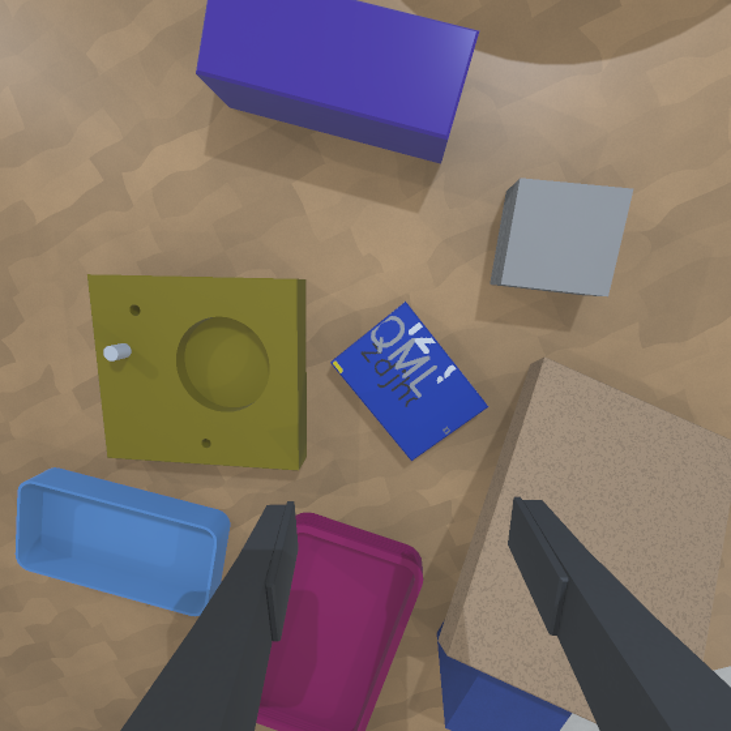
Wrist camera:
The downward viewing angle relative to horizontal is 78°.
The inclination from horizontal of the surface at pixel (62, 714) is 0°.
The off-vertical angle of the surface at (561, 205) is 90°.
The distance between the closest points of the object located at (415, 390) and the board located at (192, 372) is 0.6 in.
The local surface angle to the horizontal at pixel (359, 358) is 0°.
